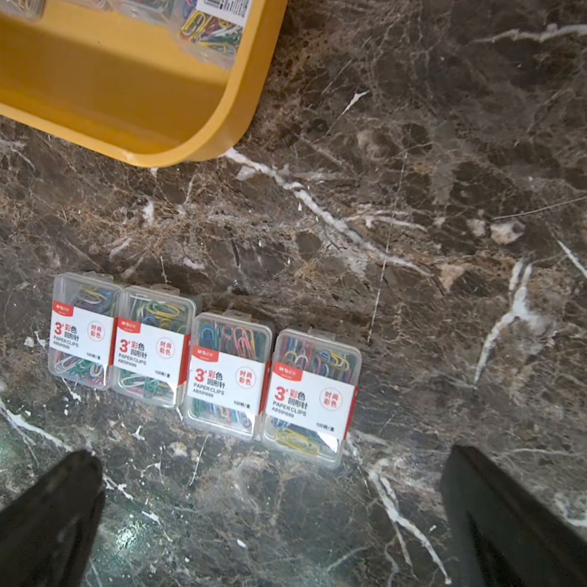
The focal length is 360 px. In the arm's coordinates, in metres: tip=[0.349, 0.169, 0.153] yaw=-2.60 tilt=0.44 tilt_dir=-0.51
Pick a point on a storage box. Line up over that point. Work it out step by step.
Storage box: pixel (69, 80)
Where the gripper would land: (324, 330)
Gap right in the picture ≈ -0.181 m
Gap up in the picture ≈ 0.153 m
Picture right, in the arm's axes = (cos(yaw), sin(yaw)) = (cos(-2.60), sin(-2.60)) = (-0.857, -0.516)
Picture up, in the arm's axes = (-sin(yaw), cos(yaw)) = (0.516, -0.857)
Move = gap right × picture right + gap up × picture up = -0.181 × (-0.857, -0.516) + 0.153 × (0.516, -0.857) = (0.234, -0.038) m
New position = tip + move = (0.349, 0.169) + (0.234, -0.038) = (0.583, 0.131) m
Length of the move = √(0.234² + (-0.038)²) = 0.237 m
Lined up already (within 0.02 m)? 0.237 ≥ 0.02, so no
